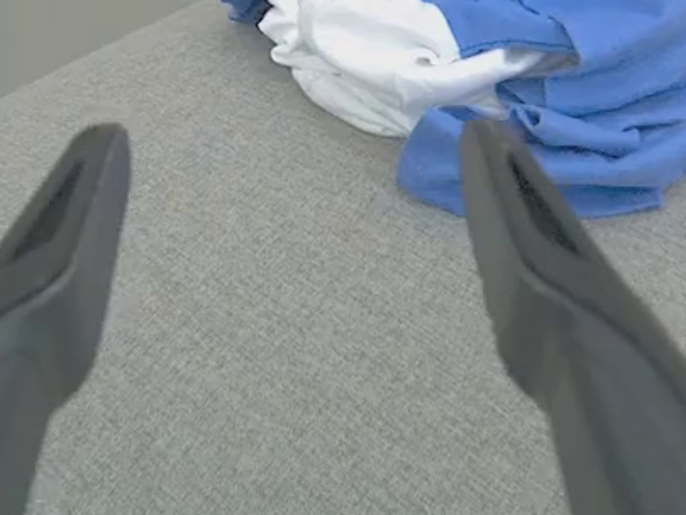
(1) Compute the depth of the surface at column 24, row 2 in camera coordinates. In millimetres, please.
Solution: 1154 mm.
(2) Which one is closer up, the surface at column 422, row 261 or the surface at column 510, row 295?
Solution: The surface at column 510, row 295.
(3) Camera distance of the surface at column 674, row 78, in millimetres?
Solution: 300 mm.
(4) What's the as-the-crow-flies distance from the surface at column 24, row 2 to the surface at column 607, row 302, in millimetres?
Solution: 1237 mm.
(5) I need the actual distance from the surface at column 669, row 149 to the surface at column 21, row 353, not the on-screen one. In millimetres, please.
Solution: 265 mm.
